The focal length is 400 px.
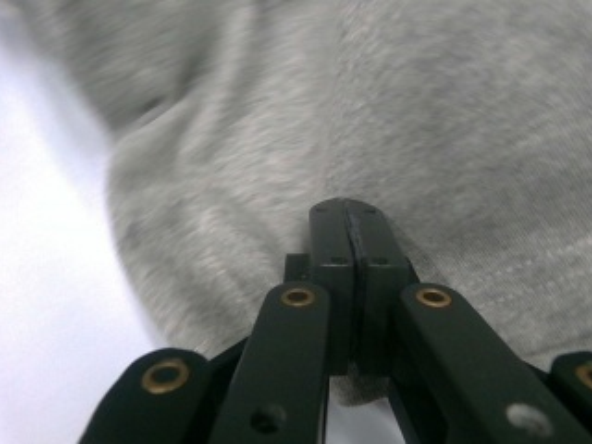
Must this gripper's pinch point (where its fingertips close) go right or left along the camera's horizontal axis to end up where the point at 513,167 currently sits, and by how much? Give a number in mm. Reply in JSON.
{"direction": "right", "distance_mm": 47}

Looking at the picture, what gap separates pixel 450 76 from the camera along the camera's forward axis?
12.1 centimetres

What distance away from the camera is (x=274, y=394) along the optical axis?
0.052m

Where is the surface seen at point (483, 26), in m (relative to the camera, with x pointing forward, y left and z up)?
(0.122, -0.058, 0.060)

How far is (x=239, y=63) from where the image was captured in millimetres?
157

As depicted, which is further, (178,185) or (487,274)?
(178,185)

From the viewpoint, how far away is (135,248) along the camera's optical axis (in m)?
0.143

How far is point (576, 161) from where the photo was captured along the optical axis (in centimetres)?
10.2

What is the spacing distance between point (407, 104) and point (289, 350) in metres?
0.091

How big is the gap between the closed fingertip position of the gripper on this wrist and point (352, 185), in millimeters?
23

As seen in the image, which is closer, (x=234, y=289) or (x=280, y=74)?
(x=234, y=289)

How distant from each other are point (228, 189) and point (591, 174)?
11.1cm

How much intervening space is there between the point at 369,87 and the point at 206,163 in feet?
0.216

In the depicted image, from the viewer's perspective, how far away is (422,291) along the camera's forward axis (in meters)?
0.074

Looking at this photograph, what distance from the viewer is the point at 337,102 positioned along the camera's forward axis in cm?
13.9

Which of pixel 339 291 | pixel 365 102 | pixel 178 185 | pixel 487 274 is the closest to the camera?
pixel 339 291

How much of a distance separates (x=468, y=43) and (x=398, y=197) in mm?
53

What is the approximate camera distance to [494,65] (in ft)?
0.385

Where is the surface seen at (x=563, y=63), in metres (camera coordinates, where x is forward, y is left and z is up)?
(0.110, -0.076, 0.045)

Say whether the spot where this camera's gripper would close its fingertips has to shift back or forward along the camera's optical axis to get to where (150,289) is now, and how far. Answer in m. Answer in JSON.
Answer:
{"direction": "forward", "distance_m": 0.026}

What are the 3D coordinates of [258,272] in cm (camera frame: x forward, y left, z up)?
(12.7, 1.2, -1.6)

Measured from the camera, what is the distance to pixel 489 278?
0.351ft

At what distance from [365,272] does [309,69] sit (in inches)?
3.85

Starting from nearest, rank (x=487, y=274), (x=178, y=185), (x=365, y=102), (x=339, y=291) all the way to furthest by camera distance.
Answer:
(x=339, y=291) → (x=487, y=274) → (x=365, y=102) → (x=178, y=185)

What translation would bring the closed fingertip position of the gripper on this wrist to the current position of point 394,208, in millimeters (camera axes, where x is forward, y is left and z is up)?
(8, -17, 11)

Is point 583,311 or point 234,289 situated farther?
point 234,289

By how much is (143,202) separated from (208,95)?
48 mm
